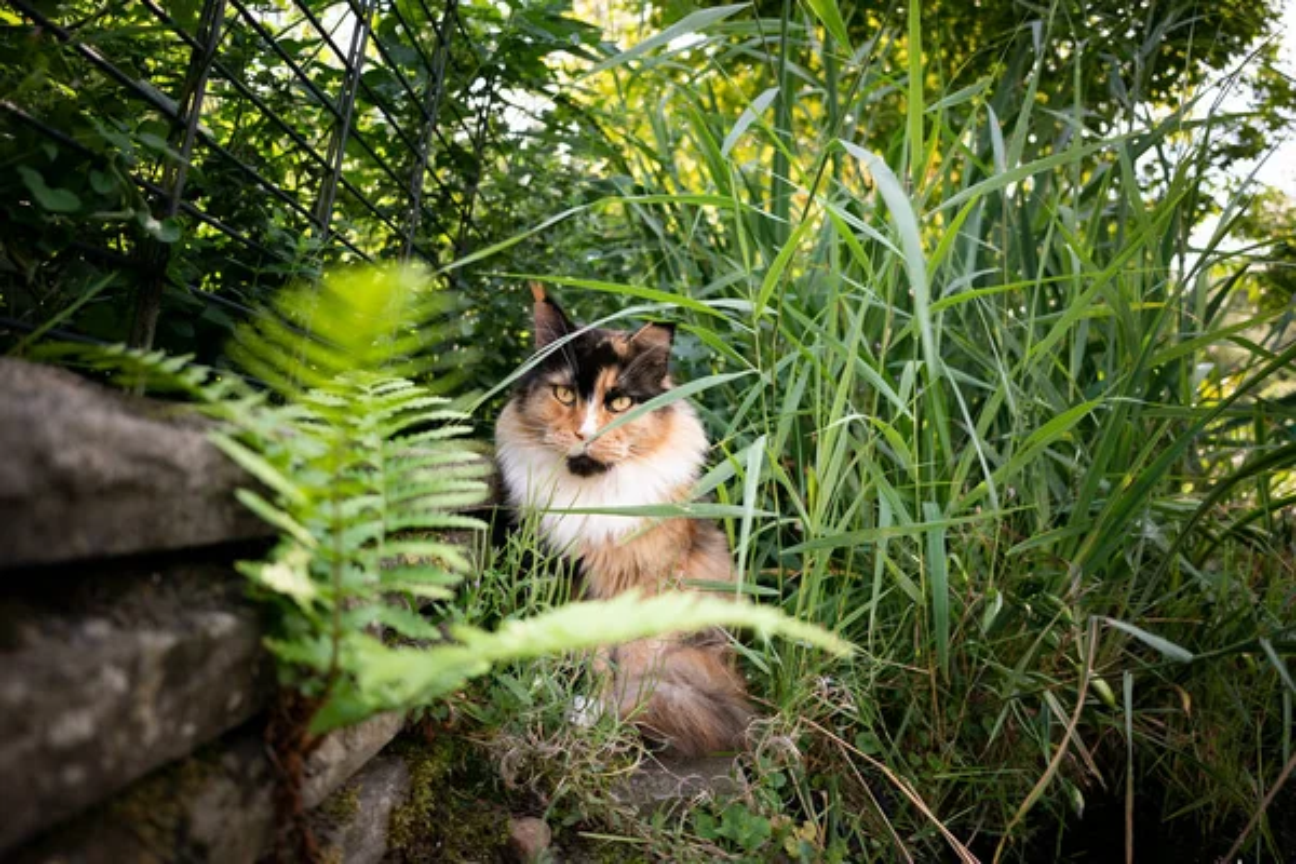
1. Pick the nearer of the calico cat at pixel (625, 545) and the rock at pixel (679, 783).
The rock.
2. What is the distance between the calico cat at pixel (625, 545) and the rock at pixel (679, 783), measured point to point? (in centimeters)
26.3cm.
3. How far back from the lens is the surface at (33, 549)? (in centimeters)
47.8cm.
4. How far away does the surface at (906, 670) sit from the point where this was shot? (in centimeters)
100.7cm.
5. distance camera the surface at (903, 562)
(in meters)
1.038m.
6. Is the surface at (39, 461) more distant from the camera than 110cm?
No.
